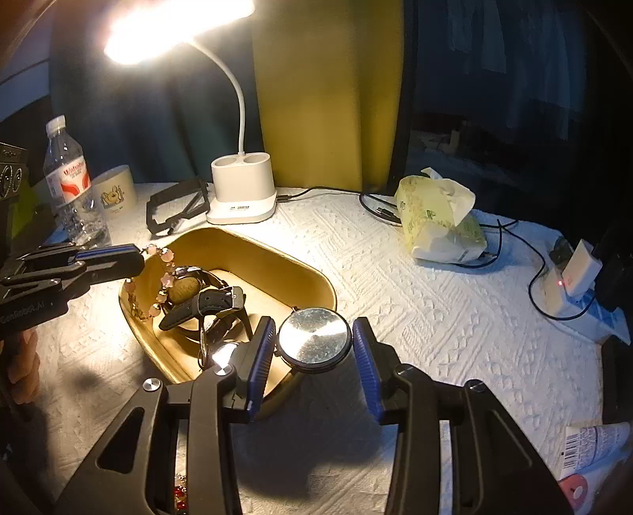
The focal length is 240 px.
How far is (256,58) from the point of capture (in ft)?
0.825

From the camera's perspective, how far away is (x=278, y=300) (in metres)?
0.207

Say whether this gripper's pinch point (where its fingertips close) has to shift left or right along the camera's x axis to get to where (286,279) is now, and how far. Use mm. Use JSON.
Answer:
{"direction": "left", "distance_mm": 22}

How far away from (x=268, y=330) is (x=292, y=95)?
0.316m

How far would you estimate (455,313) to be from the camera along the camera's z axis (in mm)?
195

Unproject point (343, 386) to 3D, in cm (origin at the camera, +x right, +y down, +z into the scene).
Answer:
(2.0, 8.7, 15.4)

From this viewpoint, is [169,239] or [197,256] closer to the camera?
[197,256]

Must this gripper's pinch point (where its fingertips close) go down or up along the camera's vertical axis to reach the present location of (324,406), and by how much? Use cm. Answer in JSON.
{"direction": "down", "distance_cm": 6.0}

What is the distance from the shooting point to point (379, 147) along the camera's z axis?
32.6 cm

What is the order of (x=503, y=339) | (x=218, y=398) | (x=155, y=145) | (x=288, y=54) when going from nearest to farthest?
(x=218, y=398) < (x=503, y=339) < (x=288, y=54) < (x=155, y=145)

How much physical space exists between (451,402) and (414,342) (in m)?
0.122

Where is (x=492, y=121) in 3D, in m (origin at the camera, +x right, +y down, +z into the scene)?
(0.301, -0.237, 0.275)

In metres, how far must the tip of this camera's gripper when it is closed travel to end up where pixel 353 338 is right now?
0.024

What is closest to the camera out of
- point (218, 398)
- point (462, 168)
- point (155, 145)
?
point (218, 398)

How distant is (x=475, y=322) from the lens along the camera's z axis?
0.609 ft

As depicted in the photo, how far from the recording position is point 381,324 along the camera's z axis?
0.632 feet

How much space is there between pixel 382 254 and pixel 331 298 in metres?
0.136

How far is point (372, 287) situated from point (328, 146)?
22.3 centimetres

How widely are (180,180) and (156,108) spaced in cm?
16.9

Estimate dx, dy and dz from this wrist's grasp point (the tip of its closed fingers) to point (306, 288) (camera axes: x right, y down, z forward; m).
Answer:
(-0.007, -0.017, 0.048)

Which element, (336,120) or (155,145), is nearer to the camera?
(336,120)

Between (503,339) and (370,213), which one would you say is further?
(370,213)

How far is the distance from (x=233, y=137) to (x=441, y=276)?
0.383 metres

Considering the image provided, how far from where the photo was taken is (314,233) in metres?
0.297

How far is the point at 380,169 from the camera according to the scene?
14.15 inches

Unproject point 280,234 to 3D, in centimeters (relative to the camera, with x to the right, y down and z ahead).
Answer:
(-4.2, -3.5, 29.7)

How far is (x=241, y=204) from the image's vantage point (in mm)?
332
